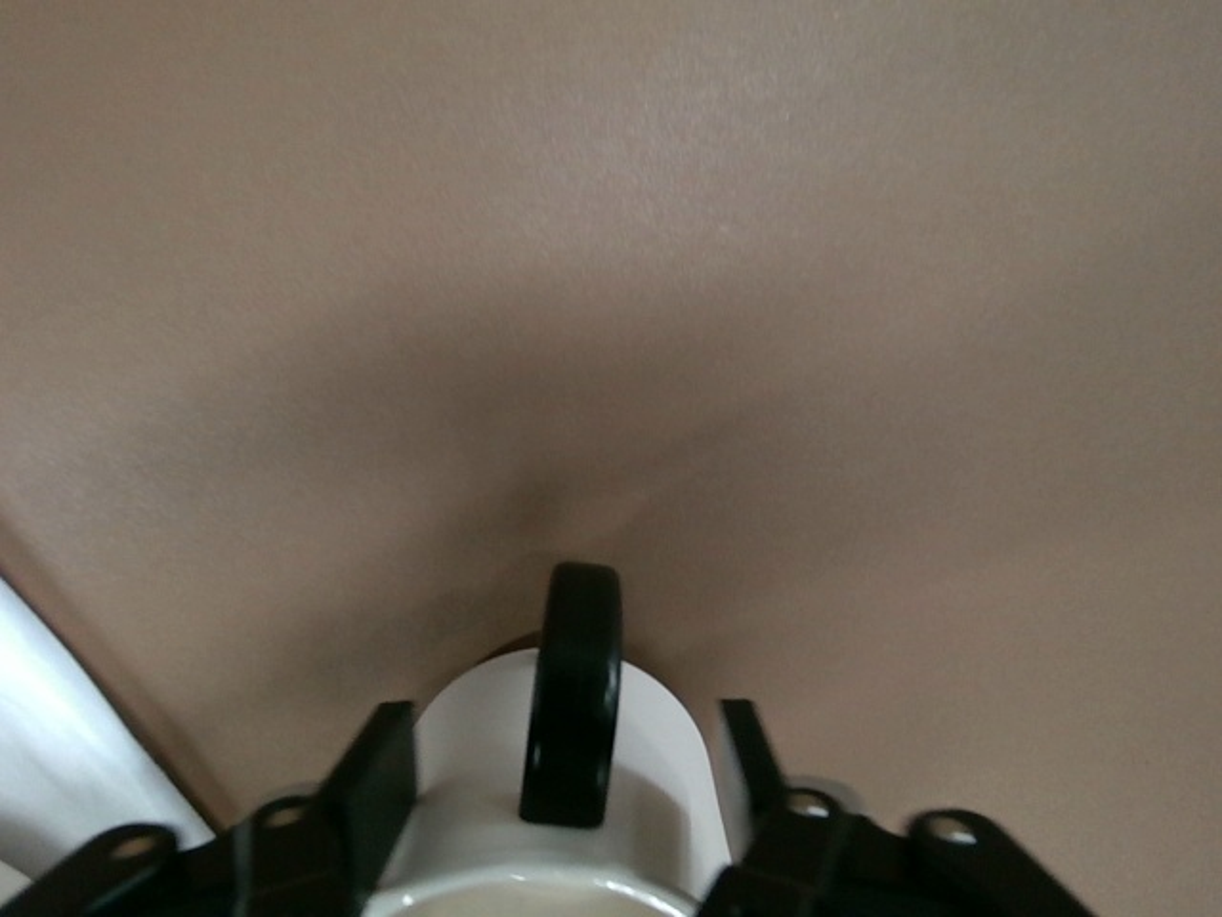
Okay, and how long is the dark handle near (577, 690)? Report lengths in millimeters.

roughly 48 mm

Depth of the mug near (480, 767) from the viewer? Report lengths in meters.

roughly 0.141 m

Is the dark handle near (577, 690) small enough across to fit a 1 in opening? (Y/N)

Y

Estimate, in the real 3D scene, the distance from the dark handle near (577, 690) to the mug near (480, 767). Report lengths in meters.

roughly 0.031 m

